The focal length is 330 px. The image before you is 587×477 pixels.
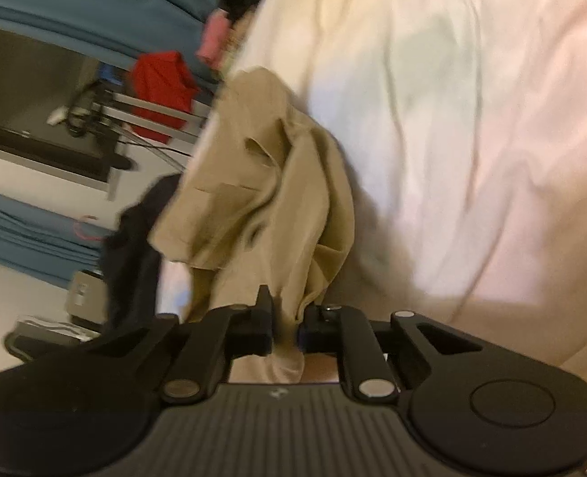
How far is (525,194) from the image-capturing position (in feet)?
0.362

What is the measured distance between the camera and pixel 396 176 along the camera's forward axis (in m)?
0.191

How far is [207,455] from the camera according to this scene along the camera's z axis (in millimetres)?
42

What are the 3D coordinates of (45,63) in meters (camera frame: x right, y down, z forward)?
(-1.396, -0.964, 1.297)

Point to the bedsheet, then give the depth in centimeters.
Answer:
[476, 114], 14.5 centimeters

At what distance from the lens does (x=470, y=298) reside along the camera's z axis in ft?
0.418

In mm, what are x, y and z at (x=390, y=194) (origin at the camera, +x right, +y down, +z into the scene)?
(58, -26, 192)

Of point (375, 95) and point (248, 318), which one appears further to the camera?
point (375, 95)

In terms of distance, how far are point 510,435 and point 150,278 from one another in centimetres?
67.8

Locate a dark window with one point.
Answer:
(14, 100)

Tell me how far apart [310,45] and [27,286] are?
232.5cm

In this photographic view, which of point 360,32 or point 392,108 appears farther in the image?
point 360,32

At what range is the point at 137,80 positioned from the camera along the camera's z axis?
1.106m

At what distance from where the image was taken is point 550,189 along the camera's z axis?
10.1 cm

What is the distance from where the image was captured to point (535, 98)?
0.363 feet

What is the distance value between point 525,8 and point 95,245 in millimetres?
2266

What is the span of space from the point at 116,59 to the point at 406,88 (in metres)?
1.568

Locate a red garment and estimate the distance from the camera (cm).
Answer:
(162, 92), 116.8 cm

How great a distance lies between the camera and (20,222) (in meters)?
1.573

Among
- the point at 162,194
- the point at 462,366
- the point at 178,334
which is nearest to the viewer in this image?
the point at 462,366
